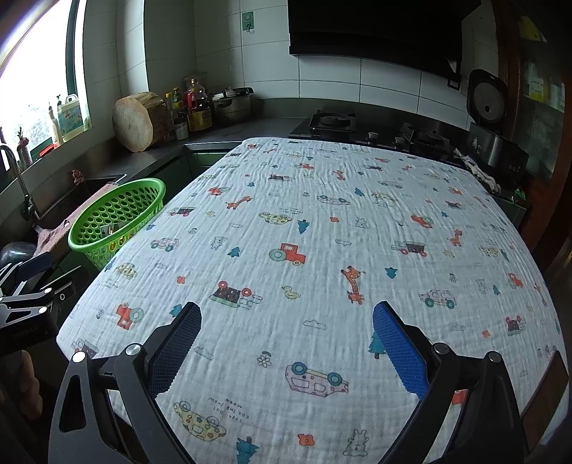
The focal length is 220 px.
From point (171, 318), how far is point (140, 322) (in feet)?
0.138

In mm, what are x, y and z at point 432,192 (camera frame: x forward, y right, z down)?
(399, 325, -111)

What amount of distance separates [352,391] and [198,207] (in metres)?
0.364

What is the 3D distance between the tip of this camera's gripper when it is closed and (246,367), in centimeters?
9.3

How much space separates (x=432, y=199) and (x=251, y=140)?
1.880 feet

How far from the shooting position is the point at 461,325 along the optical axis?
0.178 meters

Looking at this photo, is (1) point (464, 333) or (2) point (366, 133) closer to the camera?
(1) point (464, 333)

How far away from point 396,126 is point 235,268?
1.166 metres

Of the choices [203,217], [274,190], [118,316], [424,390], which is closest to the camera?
[424,390]

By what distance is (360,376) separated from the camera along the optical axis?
16.0 cm

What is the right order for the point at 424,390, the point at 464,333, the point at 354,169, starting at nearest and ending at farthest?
the point at 424,390, the point at 464,333, the point at 354,169

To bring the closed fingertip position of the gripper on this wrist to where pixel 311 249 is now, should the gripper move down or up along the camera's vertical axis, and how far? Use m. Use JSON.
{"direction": "up", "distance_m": 0.028}

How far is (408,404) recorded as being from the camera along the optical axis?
0.429ft

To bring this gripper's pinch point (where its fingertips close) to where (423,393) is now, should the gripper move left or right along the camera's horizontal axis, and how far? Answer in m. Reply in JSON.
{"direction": "right", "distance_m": 0.043}

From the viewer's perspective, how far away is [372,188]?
0.403m

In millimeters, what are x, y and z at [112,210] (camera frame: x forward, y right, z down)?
(465, -477, -91)

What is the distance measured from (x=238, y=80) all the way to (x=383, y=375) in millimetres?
1427

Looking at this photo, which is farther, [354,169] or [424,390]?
[354,169]

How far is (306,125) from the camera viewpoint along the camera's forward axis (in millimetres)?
905

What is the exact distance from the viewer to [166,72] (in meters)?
0.785

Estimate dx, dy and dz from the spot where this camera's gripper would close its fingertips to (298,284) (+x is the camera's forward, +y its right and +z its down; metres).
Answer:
(0.114, 0.014, 0.010)

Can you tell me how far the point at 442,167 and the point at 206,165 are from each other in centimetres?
89.5

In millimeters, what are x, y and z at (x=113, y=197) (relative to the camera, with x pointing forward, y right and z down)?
(458, -470, -124)

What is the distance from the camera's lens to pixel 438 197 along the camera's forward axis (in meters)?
0.386

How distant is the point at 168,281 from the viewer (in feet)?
0.813

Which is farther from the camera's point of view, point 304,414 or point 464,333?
point 464,333

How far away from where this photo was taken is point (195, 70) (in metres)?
0.969
